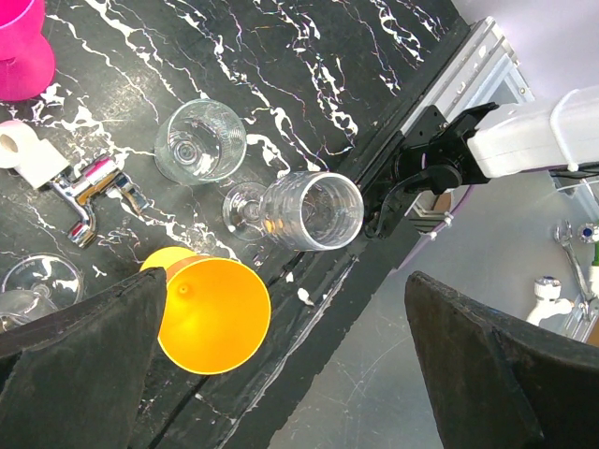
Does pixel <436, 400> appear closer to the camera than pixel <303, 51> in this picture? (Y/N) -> Y
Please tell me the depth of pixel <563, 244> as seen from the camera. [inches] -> 29.3
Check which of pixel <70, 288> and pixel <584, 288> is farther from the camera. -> pixel <584, 288>
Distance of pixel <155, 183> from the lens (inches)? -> 16.5
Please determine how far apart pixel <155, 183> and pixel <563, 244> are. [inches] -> 28.2
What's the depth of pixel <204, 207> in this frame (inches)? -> 17.5
